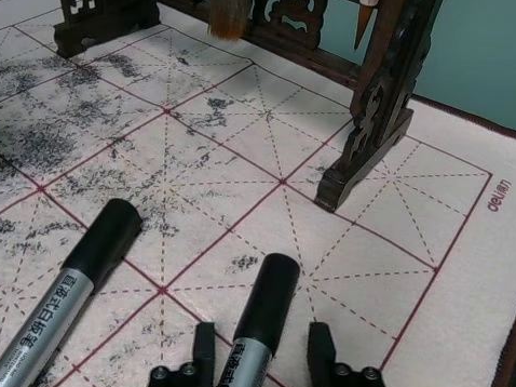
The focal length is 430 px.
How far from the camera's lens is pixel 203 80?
330 mm

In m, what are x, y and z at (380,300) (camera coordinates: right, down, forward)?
(0.059, 0.051, 0.206)

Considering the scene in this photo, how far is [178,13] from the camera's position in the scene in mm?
412

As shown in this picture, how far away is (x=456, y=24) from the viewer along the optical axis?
1.003ft

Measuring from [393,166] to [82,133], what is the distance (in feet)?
0.662

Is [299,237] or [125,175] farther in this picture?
[125,175]

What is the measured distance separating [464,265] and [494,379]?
0.060m

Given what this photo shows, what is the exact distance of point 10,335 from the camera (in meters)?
0.177

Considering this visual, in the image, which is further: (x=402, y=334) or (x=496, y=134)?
(x=496, y=134)

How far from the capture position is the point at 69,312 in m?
0.174

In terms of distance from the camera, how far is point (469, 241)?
0.236m

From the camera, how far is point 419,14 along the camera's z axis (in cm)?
20.0

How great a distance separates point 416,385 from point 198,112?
214mm

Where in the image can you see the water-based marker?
[263, 282]

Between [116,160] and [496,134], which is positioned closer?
[116,160]

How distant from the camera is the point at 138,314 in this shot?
0.621 ft

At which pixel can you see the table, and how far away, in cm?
(384, 258), 22.4 cm

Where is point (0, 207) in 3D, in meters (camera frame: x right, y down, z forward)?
(-0.140, 0.008, 0.225)

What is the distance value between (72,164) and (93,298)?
96 millimetres
